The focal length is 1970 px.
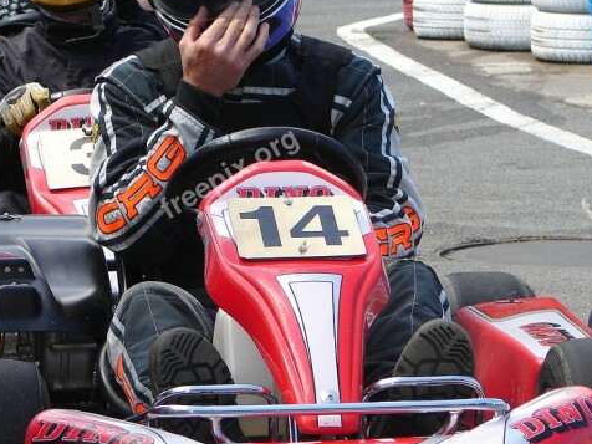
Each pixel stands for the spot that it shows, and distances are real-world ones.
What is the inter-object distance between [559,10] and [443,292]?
792 cm

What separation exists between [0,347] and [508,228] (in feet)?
10.8

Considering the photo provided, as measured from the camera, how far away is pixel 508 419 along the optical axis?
12.1 feet

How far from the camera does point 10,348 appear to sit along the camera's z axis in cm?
483

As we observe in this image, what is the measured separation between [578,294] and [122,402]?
2.65 metres

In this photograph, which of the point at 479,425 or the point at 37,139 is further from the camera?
the point at 37,139

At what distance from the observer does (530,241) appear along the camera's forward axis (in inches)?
293

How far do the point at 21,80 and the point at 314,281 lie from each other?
2.41 m

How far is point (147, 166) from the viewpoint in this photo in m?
4.30

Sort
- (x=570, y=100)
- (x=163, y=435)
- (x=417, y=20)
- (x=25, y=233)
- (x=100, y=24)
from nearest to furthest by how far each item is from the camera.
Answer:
(x=163, y=435)
(x=25, y=233)
(x=100, y=24)
(x=570, y=100)
(x=417, y=20)

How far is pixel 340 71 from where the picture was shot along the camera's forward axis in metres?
4.52

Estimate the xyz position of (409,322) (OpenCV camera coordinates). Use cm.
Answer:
(24, 21, 411)

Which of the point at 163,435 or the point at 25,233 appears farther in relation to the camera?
the point at 25,233

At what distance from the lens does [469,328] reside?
4476 millimetres

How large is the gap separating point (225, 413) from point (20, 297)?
0.92 metres

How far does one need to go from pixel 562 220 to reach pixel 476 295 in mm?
3140

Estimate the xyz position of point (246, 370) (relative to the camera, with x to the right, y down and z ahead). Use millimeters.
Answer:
(-101, 303, 4046)

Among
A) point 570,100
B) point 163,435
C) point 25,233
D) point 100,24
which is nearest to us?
point 163,435

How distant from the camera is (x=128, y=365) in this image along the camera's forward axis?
406 cm

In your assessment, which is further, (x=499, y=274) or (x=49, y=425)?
(x=499, y=274)

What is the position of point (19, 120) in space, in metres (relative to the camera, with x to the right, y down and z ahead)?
(-0.81, -0.30, 5.76)

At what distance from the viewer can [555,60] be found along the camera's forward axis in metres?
12.1

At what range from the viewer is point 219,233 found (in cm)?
408
